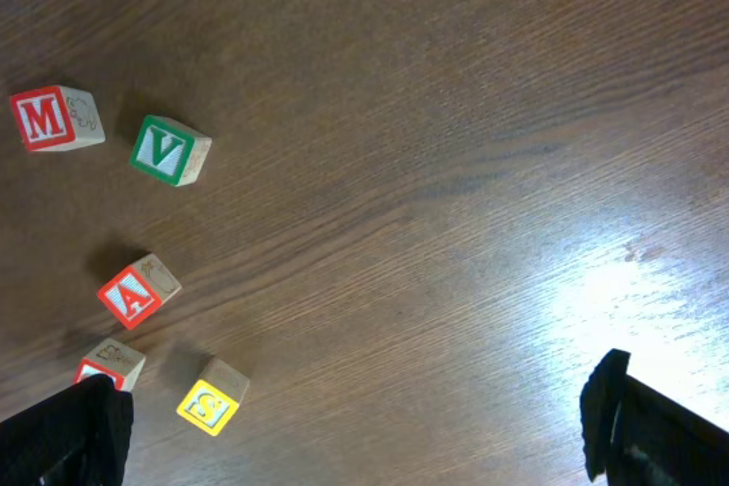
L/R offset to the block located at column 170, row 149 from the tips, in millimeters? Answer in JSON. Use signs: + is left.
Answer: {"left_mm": 90}
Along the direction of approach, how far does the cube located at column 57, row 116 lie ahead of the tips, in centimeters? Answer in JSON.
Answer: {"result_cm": 17.1}
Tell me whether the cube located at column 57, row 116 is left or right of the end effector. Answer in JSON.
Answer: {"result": "left"}
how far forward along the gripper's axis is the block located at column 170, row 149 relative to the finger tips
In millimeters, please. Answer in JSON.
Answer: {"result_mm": 166}
